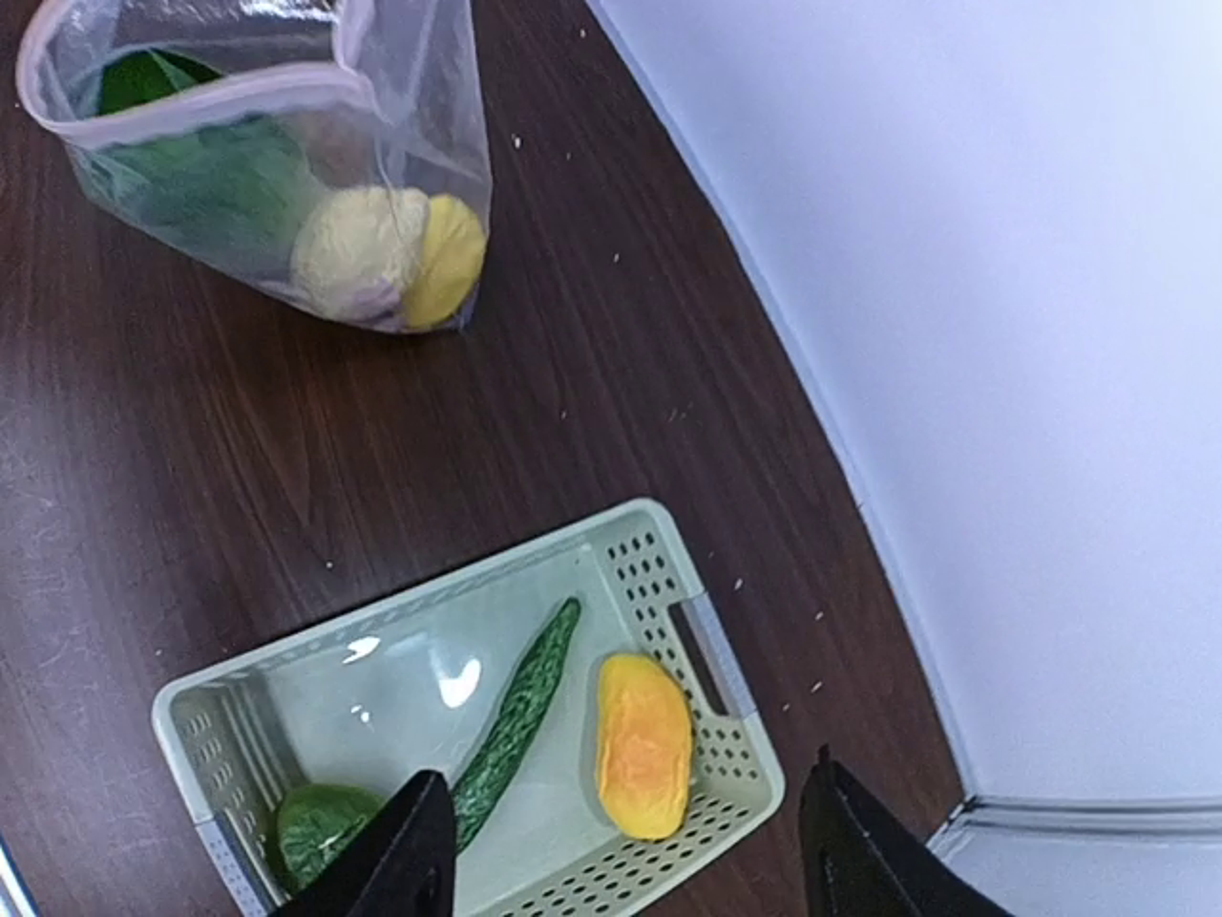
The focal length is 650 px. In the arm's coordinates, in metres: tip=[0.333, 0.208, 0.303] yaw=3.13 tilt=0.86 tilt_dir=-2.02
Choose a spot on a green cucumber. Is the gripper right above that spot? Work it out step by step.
Green cucumber: at (493, 765)
Spot straight below the gripper: (406, 705)
Offset right in the picture ~ 0.046 m
Offset up in the picture ~ -0.032 m
Picture right, in the arm's axes = (cos(yaw), sin(yaw)) = (cos(3.13), sin(3.13)) = (-1.000, 0.012)
Picture up, in the arm's axes = (-sin(yaw), cos(yaw)) = (-0.012, -1.000)
Move = offset right * picture right + offset up * picture up = 0.046 * (-1.000, 0.012) + (-0.032) * (-0.012, -1.000) = (-0.046, 0.033) m
New position = tip + move = (0.333, 0.208) + (-0.046, 0.033) = (0.287, 0.241) m
Length of the move = sqrt((-0.046)**2 + 0.033**2) = 0.057 m
Lined up (within 0.02 m)? 0.057 >= 0.02, so no
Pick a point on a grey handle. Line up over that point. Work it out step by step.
Grey handle: at (697, 610)
Spot straight below the gripper: (406, 705)
Offset right in the picture ~ 0.152 m
Offset up in the picture ~ 0.058 m
Picture right, in the arm's axes = (cos(yaw), sin(yaw)) = (cos(3.13), sin(3.13)) = (-1.000, 0.012)
Picture up, in the arm's axes = (-sin(yaw), cos(yaw)) = (-0.012, -1.000)
Move = offset right * picture right + offset up * picture up = 0.152 * (-1.000, 0.012) + 0.058 * (-0.012, -1.000) = (-0.153, -0.056) m
New position = tip + move = (0.333, 0.208) + (-0.153, -0.056) = (0.180, 0.152) m
Length of the move = sqrt((-0.153)**2 + (-0.056)**2) = 0.163 m
Lined up before the move (within 0.02 m)? 0.163 >= 0.02, so no
